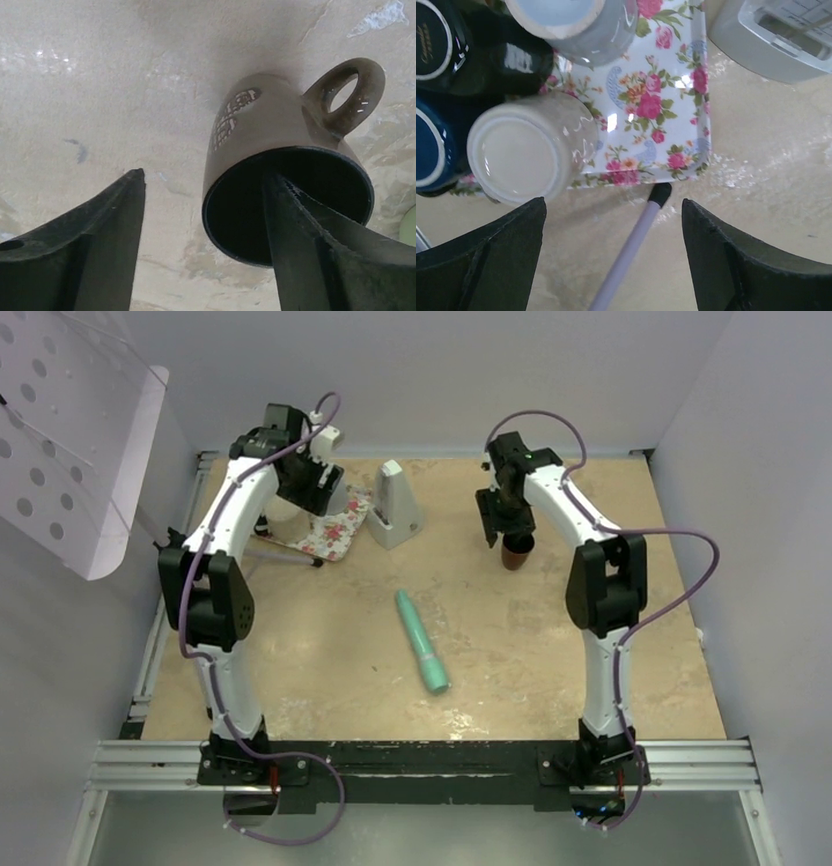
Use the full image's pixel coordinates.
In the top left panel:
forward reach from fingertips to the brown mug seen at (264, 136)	0.3 in
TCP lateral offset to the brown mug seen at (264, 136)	0.9 in right
